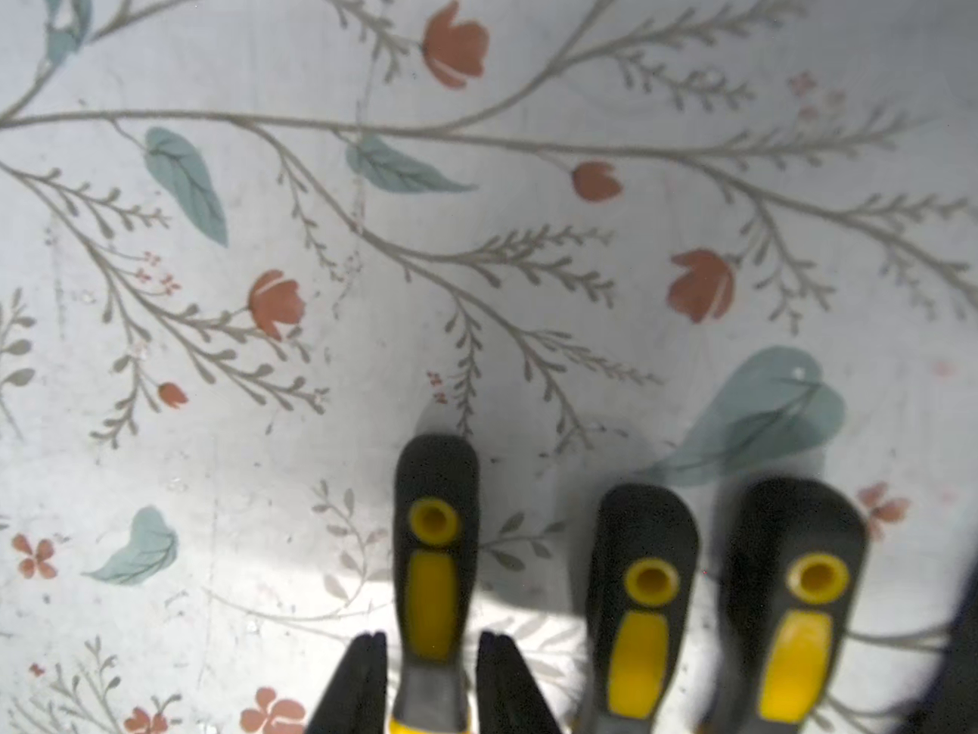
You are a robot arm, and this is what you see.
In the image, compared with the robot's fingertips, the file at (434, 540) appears higher.
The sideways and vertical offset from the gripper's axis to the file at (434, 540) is 0.1 centimeters left and 2.7 centimeters up.
